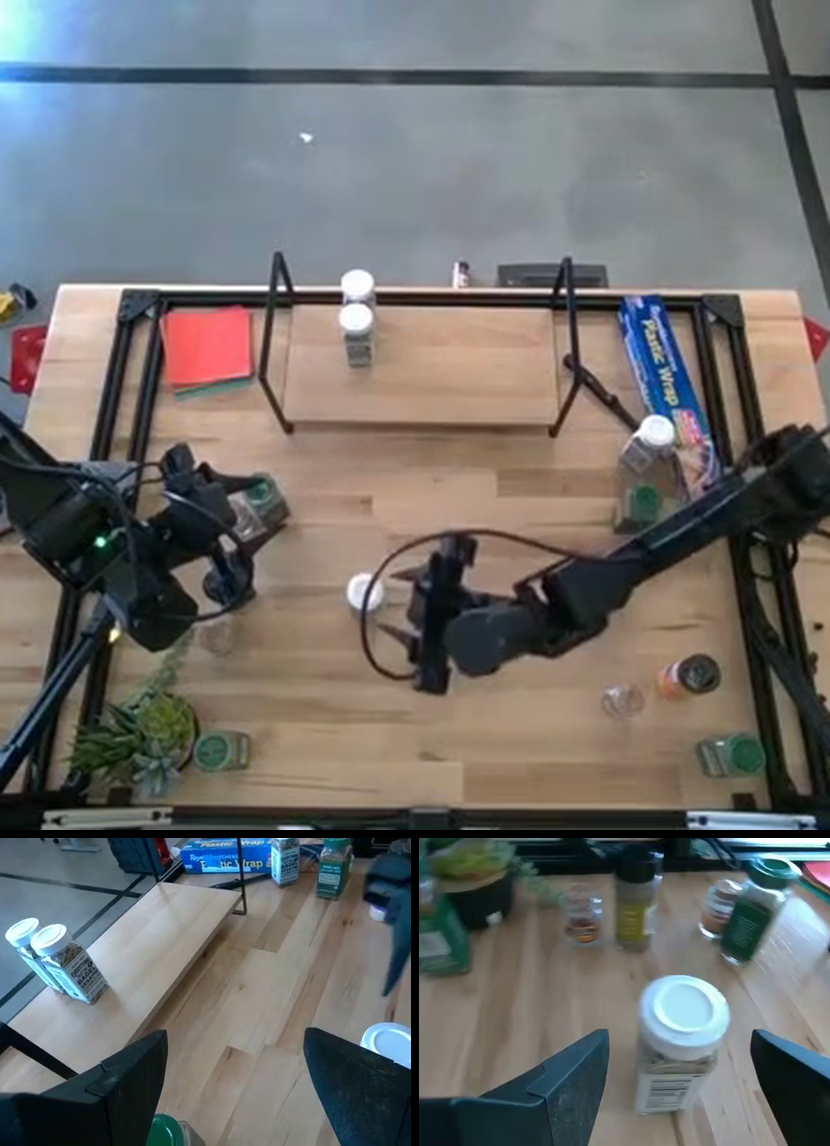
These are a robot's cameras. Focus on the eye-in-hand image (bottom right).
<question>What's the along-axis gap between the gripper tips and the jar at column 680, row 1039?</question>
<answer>1.6 centimeters.</answer>
